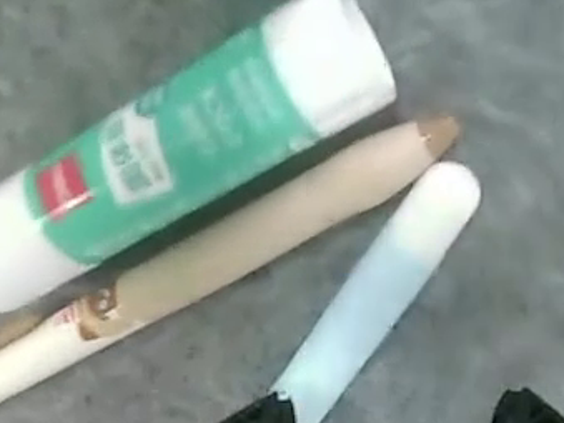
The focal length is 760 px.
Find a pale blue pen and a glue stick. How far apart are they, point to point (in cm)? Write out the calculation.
Pale blue pen: pixel (431, 217), depth ≈ 12.5 cm
Glue stick: pixel (305, 72), depth ≈ 10.6 cm
Gap in the image plane ≈ 2.6 cm
Depth gap = 12.5 − 10.6 = 1.9 cm
Straight-line distance = √(gap in the image plane² + depth gap²) = √(2.6² + 1.9²) = 3.2 cm
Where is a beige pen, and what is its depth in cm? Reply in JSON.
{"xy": [361, 179], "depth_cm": 12.3}
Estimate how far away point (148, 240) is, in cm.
13.6
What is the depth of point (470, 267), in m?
0.14
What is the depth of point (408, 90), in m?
0.12
